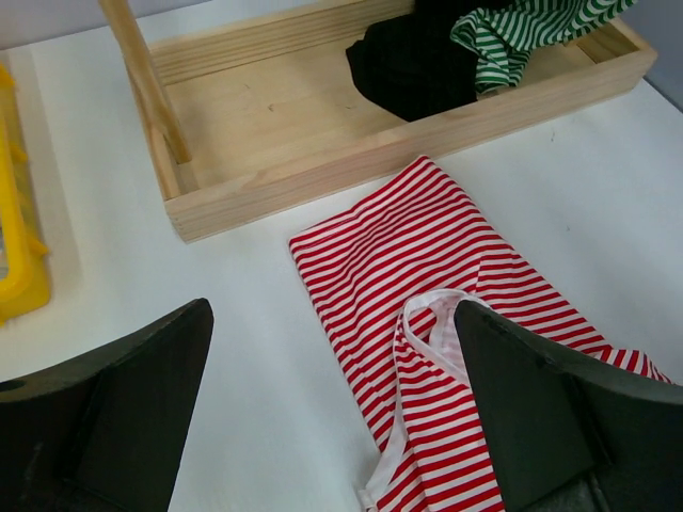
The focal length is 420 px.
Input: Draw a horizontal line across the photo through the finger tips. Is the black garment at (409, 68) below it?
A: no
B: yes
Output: A: no
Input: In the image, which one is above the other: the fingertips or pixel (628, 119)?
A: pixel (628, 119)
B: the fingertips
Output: A: pixel (628, 119)
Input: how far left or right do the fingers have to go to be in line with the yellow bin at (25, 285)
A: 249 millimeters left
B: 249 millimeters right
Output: A: 249 millimeters left
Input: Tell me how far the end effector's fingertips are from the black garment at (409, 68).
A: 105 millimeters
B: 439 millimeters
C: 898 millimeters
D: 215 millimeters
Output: B: 439 millimeters
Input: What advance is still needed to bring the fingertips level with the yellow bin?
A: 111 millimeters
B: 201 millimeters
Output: A: 111 millimeters
